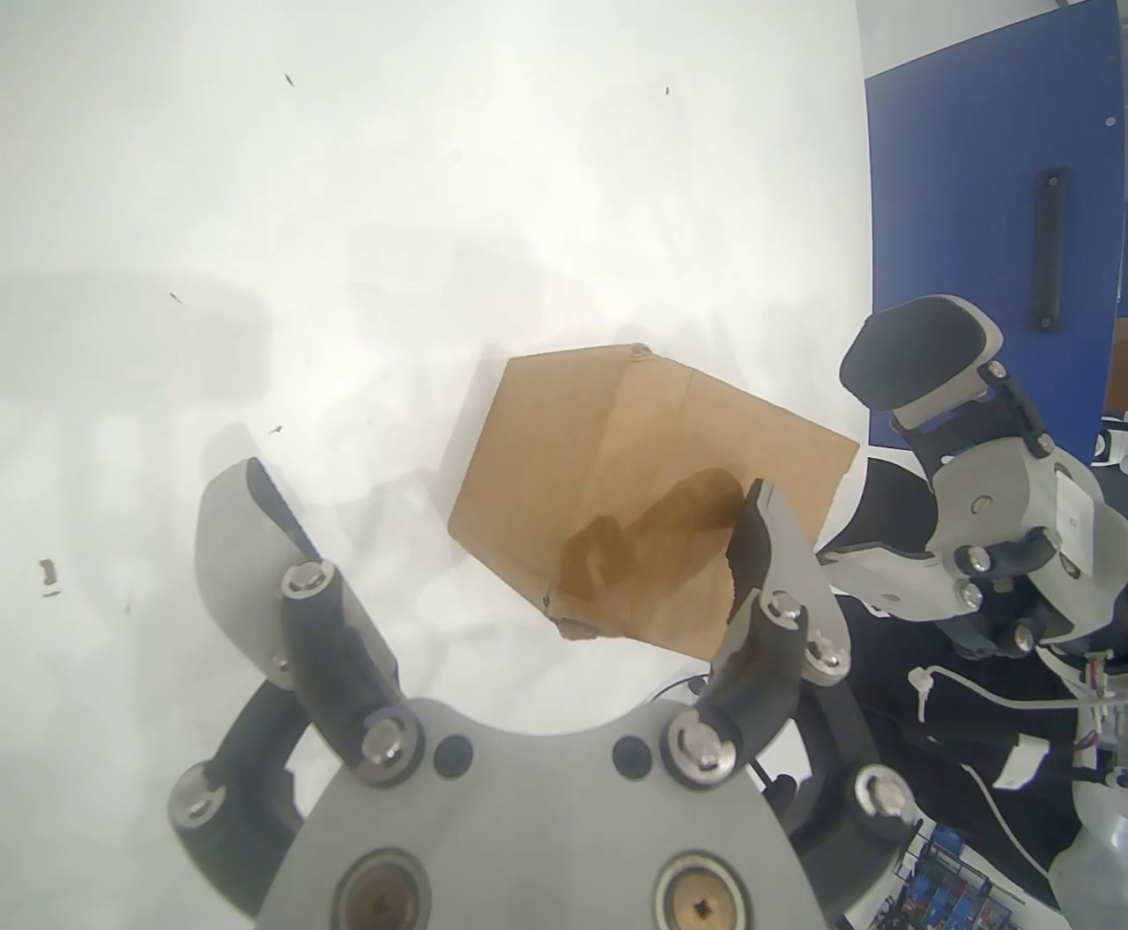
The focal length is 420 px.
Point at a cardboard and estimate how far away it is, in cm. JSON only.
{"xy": [612, 469], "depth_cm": 11.2}
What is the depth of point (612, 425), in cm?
11.1
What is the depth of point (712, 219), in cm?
23.3
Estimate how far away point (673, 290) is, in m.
0.226
